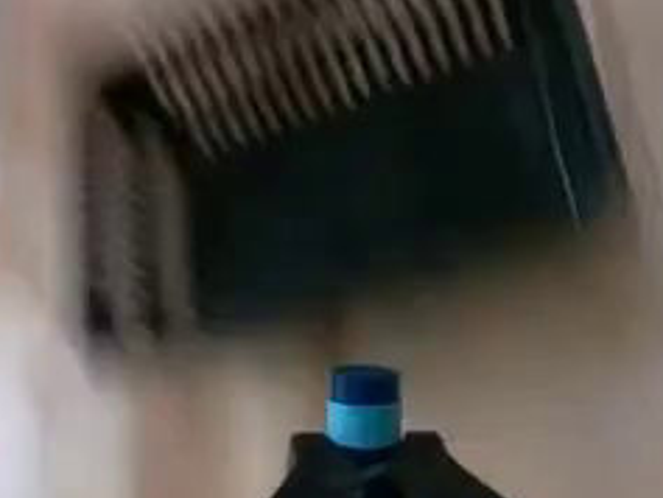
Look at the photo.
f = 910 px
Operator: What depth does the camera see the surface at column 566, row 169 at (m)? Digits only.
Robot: 0.28
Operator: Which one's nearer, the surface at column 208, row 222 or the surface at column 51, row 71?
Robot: surface at column 208, row 222
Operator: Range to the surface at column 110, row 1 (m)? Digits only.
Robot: 0.39
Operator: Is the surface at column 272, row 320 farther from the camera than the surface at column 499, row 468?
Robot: yes
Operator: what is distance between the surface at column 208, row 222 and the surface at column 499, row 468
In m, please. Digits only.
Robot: 0.14
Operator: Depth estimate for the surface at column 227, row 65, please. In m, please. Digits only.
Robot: 0.30
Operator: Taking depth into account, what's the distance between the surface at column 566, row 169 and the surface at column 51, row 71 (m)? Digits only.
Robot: 0.23
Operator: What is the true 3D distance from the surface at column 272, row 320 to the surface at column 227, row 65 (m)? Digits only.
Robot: 0.08
